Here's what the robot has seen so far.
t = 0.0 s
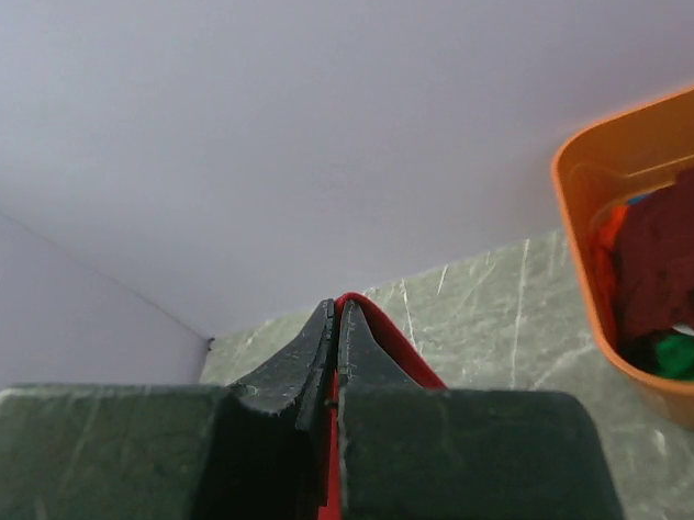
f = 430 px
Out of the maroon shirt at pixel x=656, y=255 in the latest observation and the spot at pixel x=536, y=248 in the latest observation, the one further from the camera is the spot at pixel x=536, y=248 in the latest observation.
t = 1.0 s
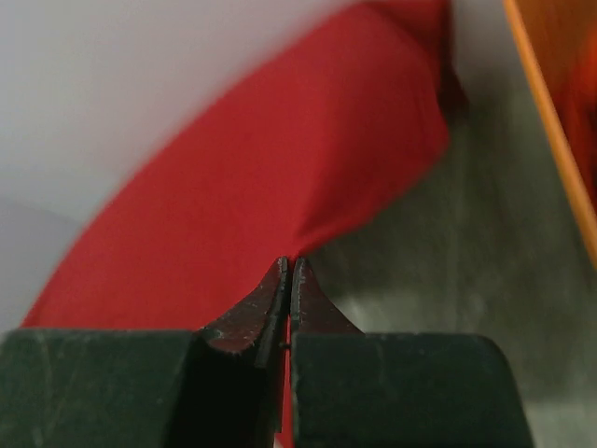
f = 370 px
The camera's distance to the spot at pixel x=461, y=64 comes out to 0.45 m.
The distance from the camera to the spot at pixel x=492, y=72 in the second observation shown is 0.46 m.
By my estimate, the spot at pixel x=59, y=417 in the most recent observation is 0.03 m from the camera.
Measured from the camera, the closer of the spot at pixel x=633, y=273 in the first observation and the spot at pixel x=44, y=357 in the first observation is the spot at pixel x=633, y=273 in the first observation.
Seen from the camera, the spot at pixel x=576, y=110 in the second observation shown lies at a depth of 0.34 m.
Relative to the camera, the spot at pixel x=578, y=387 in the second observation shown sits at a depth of 0.33 m.
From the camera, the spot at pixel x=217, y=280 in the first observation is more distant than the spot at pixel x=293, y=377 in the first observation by 0.84 m.
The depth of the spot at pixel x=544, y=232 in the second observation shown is 0.39 m.
